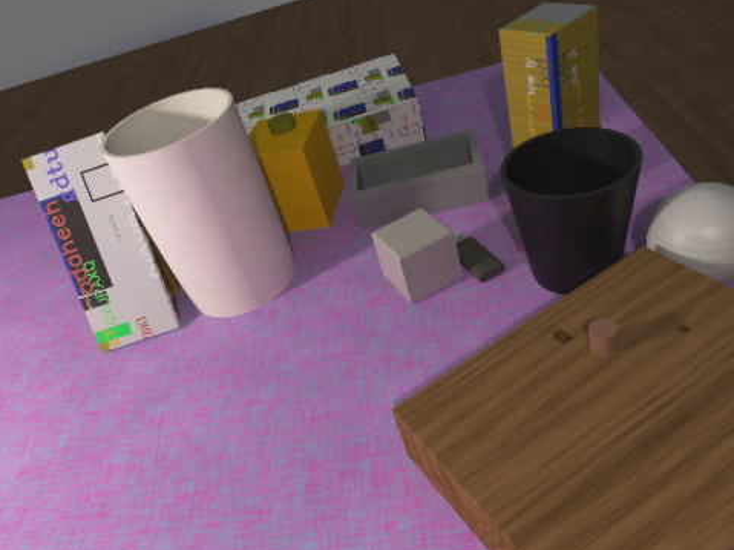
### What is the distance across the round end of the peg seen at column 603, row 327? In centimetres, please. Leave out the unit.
1.3

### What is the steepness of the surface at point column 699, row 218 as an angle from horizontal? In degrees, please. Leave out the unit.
36

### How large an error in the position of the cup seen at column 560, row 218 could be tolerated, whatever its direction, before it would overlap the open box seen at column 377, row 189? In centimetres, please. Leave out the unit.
7.1

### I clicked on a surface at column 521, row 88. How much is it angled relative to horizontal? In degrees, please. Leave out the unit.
90

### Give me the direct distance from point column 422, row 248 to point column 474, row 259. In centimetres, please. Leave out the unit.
4.6

